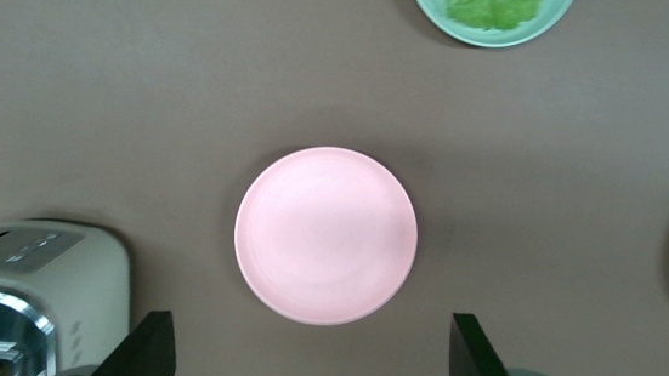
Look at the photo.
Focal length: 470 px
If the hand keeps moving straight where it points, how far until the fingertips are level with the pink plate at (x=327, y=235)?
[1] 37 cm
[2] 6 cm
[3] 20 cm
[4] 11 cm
1
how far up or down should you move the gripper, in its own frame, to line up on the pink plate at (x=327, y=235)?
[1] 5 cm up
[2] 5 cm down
2
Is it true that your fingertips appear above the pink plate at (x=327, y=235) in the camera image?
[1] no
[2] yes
1
